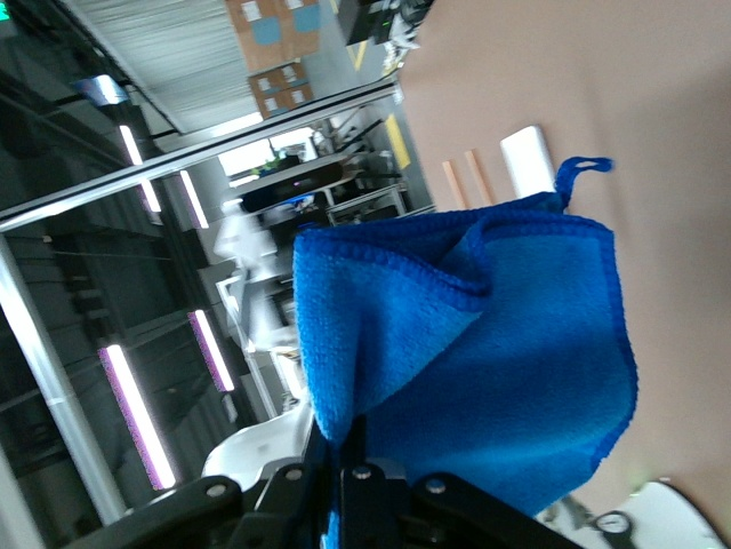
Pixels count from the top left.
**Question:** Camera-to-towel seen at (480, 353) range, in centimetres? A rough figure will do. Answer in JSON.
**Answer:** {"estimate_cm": 16}

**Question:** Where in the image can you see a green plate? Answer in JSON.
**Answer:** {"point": null}

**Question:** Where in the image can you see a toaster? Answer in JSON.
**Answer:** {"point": null}

